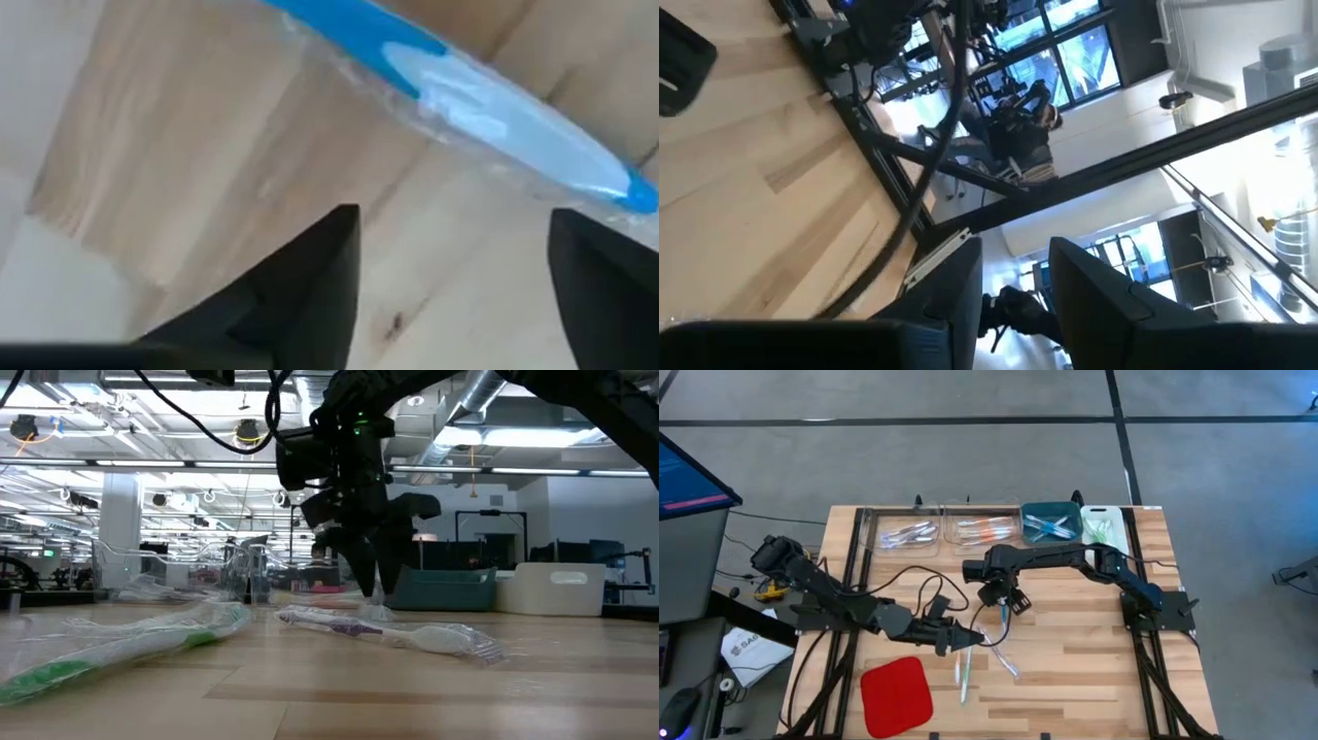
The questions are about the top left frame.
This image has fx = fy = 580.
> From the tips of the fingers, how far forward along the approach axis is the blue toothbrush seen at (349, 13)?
~0.02 m.
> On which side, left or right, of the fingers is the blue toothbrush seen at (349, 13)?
Left.
